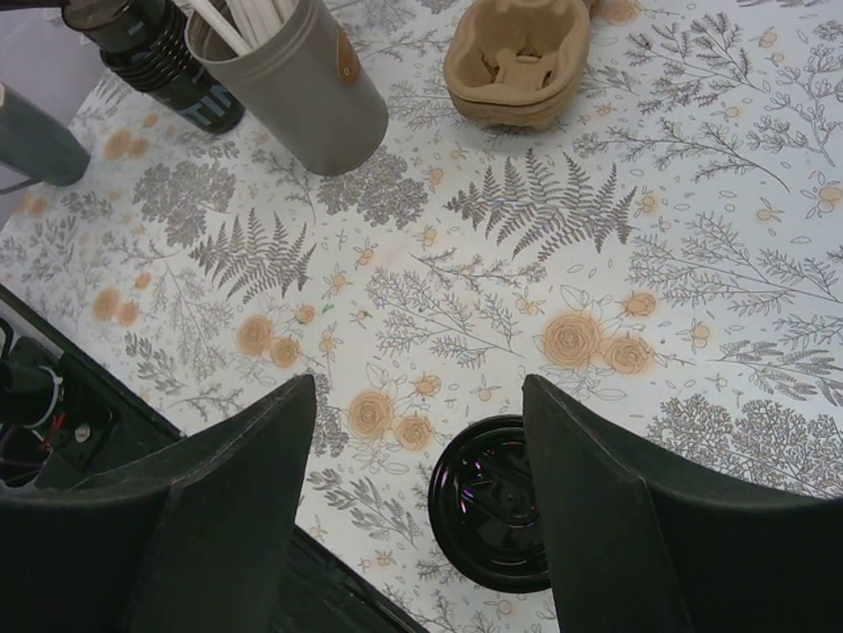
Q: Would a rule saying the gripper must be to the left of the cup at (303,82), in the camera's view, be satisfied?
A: No
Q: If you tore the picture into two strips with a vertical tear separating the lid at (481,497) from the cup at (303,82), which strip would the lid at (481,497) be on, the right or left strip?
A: Right
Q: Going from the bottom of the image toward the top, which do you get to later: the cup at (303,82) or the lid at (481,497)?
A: The cup
